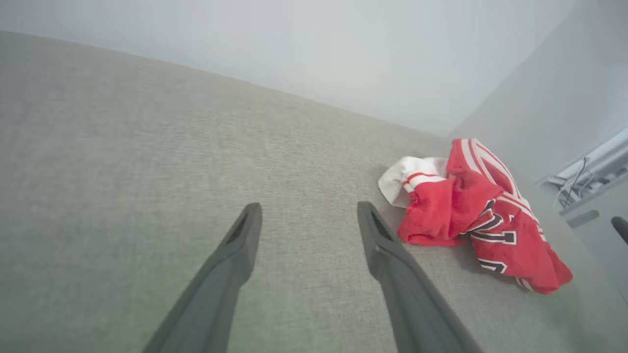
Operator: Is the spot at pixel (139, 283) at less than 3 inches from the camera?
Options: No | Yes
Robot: No
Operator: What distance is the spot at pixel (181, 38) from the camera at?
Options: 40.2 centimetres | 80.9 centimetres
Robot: 40.2 centimetres
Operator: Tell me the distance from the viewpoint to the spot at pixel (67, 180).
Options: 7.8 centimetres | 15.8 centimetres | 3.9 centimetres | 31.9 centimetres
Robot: 15.8 centimetres
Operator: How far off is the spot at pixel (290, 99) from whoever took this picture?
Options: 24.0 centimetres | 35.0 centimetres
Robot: 35.0 centimetres
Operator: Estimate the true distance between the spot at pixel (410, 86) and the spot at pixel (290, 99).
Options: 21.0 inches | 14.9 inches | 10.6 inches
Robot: 14.9 inches
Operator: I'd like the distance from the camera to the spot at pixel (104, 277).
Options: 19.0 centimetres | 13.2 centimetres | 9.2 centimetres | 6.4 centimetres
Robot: 13.2 centimetres
